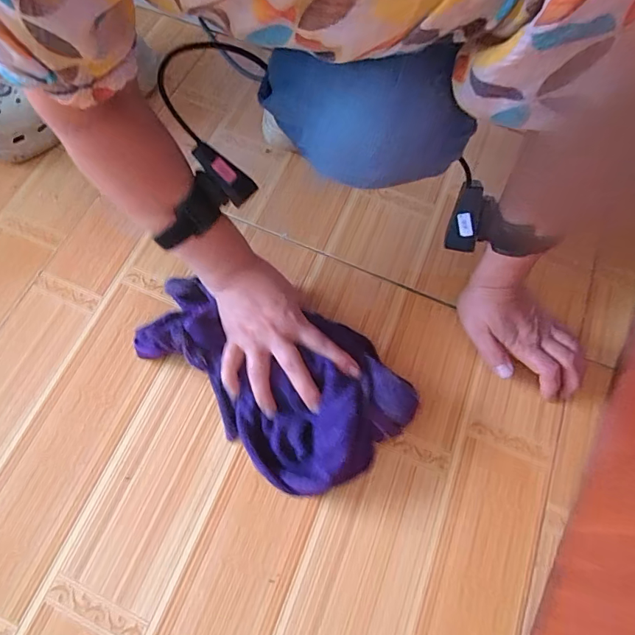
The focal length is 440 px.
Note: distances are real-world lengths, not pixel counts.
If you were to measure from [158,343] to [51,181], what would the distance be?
12.02 inches

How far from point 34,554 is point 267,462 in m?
0.237

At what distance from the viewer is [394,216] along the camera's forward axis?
0.597 meters

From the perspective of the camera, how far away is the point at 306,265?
0.547 m

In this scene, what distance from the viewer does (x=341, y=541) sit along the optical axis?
439 millimetres

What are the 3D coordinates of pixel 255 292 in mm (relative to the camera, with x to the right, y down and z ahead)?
(-65, -25, 434)

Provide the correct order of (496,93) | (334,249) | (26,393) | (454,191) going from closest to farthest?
(496,93), (26,393), (334,249), (454,191)

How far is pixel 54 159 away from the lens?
55.4 cm

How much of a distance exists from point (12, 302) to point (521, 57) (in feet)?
1.720

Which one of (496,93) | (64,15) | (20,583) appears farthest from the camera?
(20,583)

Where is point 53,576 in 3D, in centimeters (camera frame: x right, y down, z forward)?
(-24.7, 24.2, 37.5)

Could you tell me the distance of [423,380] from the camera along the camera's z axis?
1.698 feet

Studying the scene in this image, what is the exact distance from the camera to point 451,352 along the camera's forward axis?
20.97 inches

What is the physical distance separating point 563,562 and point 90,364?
0.509 m

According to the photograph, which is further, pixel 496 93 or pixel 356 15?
pixel 496 93

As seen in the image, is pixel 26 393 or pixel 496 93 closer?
pixel 496 93

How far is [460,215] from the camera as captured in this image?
495mm

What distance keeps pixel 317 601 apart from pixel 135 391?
271 mm

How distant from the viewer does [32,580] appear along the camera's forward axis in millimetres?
370

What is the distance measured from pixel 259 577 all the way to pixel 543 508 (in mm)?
293

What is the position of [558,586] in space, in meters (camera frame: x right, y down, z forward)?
(0.215, 0.248, 0.448)

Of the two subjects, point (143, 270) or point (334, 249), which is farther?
point (334, 249)

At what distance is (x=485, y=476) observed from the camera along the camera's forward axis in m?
0.490
